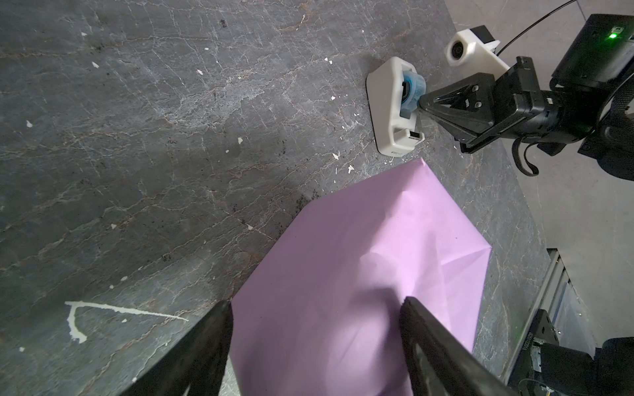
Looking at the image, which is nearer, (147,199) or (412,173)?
(412,173)

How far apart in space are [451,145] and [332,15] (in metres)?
0.295

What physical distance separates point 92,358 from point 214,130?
0.547ft

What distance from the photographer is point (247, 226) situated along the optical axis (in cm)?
19.8

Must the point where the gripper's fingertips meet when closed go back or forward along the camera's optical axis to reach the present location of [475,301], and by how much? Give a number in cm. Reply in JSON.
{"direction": "forward", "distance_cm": 1.8}

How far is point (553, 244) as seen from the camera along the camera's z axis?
568 millimetres

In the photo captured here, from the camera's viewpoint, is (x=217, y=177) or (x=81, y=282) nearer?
(x=81, y=282)

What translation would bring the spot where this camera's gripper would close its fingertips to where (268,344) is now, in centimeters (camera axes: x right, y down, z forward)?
(-2.0, 1.2, 0.0)

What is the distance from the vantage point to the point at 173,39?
0.664 feet

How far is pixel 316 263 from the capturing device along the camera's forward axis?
113mm

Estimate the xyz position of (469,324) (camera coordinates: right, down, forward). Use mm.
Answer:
(73, 62, 106)

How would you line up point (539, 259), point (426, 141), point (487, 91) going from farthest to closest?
point (539, 259), point (426, 141), point (487, 91)

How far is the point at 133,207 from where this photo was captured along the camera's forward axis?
0.529ft

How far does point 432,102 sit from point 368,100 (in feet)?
0.287

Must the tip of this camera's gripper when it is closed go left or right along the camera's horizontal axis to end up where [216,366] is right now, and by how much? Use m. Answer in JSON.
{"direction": "left", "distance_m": 0.037}

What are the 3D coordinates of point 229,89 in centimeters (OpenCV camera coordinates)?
(-8.6, -9.0, 21.9)

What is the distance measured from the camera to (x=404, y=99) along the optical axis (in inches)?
11.49

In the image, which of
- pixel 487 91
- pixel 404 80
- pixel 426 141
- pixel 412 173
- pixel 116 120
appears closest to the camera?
pixel 412 173

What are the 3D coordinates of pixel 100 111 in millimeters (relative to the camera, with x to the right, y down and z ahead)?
(-160, -52, 164)

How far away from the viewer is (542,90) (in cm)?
25.8

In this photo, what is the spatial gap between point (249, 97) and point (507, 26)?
0.661 metres

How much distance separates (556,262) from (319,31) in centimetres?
73.7

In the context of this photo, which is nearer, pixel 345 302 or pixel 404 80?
pixel 345 302

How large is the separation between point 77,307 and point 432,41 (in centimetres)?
63.4

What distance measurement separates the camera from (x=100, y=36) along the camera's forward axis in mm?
174

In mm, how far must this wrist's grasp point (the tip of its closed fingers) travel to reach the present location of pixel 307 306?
6

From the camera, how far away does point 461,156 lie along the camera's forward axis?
424mm
